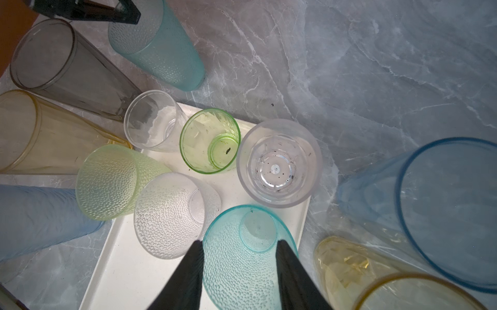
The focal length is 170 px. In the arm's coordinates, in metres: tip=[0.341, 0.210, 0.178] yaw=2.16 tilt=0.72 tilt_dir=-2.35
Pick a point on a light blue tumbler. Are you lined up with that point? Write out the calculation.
Light blue tumbler: at (154, 43)
Going straight down, the gripper lands at: (251, 230)
Offset right in the image: about -0.105 m
Offset up in the image: about 0.182 m
Image right, in the arm's axes = (cos(yaw), sin(yaw)) = (cos(2.16), sin(2.16)) = (-0.556, 0.831)
Image up, in the arm's axes = (-sin(yaw), cos(yaw)) = (-0.831, -0.556)
Move = offset right * image right + offset up * image up = -0.105 * (-0.556, 0.831) + 0.182 * (-0.831, -0.556) = (-0.093, -0.188) m
Goal = tip + move = (0.341, 0.210) + (-0.093, -0.188) = (0.248, 0.022) m
Distance to move = sqrt((-0.093)^2 + (-0.188)^2) = 0.210 m
Lined up (within 0.02 m)? 0.210 >= 0.02, so no
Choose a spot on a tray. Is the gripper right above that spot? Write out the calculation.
Tray: at (130, 277)
Going straight down, the gripper lands at: (251, 230)
Offset right in the image: about -0.198 m
Offset up in the image: about -0.087 m
Image right, in the arm's axes = (cos(yaw), sin(yaw)) = (cos(2.16), sin(2.16)) = (-0.556, 0.831)
Image up, in the arm's axes = (-sin(yaw), cos(yaw)) = (-0.831, -0.556)
Move = offset right * image right + offset up * image up = -0.198 * (-0.556, 0.831) + (-0.087) * (-0.831, -0.556) = (0.182, -0.116) m
Goal = tip + move = (0.341, 0.210) + (0.182, -0.116) = (0.523, 0.094) m
Distance to move = sqrt(0.182^2 + (-0.116)^2) = 0.216 m
Lined up (within 0.02 m)? 0.216 >= 0.02, so no
